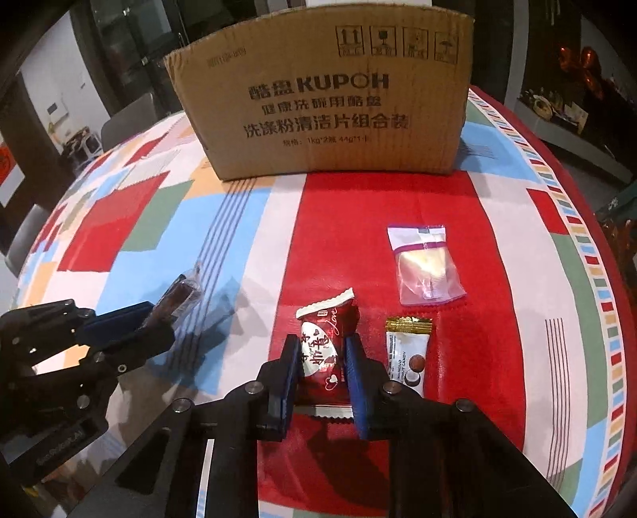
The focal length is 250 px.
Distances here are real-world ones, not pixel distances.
[INFO] distance from the spot at pixel x=305, y=446 to the spot at pixel x=356, y=258: 119 millimetres
[INFO] the spot at pixel x=356, y=258 depth estimate: 161 millimetres
[INFO] the spot at pixel x=147, y=276 distance to camera: 184 millimetres
